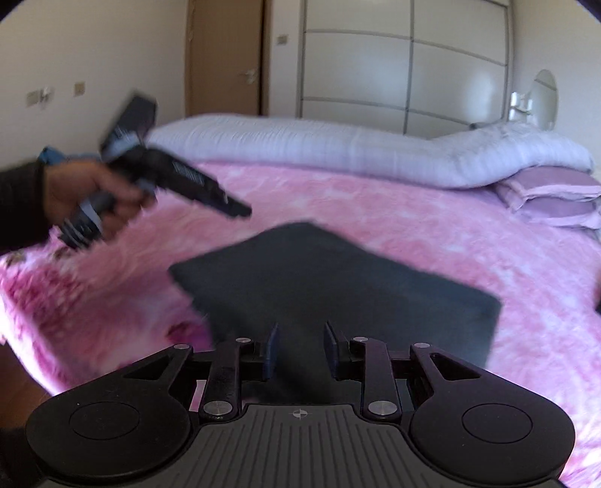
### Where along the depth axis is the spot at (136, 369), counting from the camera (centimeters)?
approximately 6.7 cm

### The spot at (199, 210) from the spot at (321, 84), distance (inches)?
approximately 70.7 in

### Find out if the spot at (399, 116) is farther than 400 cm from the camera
nope

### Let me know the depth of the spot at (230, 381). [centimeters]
approximately 6.7 cm

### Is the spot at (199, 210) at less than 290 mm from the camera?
nope

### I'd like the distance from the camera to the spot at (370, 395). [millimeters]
approximately 61 mm

